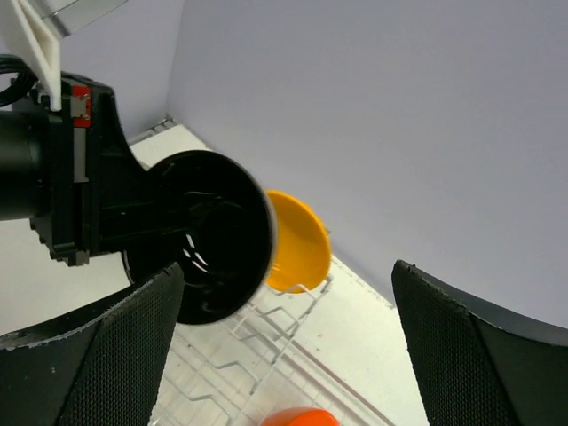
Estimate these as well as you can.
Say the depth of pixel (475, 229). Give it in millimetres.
603mm.
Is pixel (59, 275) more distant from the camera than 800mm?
No.
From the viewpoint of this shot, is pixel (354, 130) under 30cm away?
No.
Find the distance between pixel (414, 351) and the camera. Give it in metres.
0.121m.
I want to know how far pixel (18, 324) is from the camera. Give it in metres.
0.484m.
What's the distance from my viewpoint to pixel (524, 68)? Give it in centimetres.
45.2cm.
